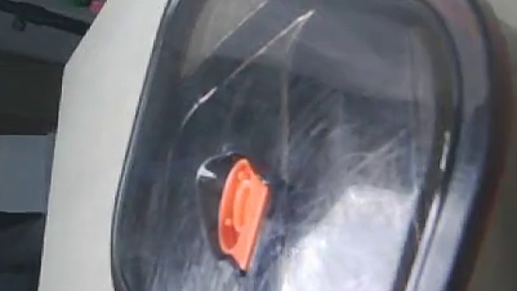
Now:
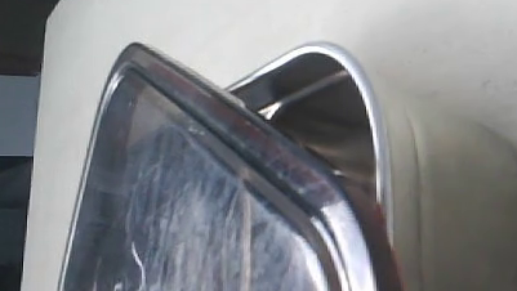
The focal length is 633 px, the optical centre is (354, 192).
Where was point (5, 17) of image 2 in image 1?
[18, 83]
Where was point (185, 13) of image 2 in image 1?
hidden
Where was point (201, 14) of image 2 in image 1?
hidden
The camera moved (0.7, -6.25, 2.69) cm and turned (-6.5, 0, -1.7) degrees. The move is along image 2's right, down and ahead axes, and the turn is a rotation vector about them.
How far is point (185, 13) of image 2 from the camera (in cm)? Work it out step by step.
Match in image 1: hidden, so can't triangulate
Estimated depth ~ 42.7 cm
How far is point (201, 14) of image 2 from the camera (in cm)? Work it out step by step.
Match in image 1: hidden, so can't triangulate
Estimated depth ~ 40.0 cm
